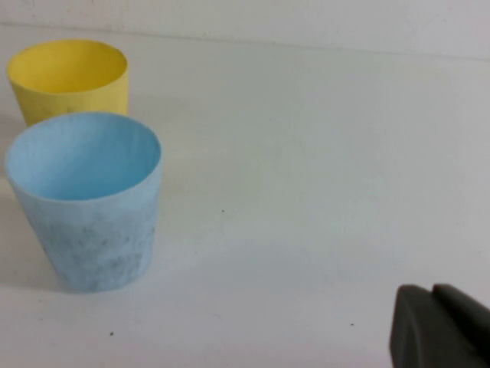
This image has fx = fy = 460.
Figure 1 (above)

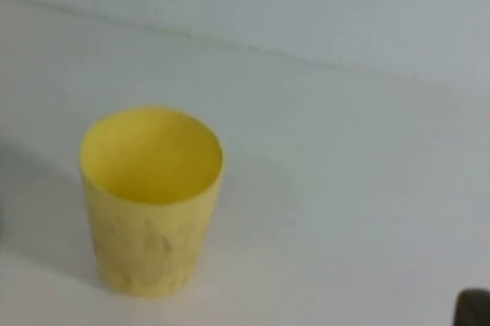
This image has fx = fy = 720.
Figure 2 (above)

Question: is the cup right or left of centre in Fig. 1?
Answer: Left

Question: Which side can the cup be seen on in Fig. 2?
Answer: Left

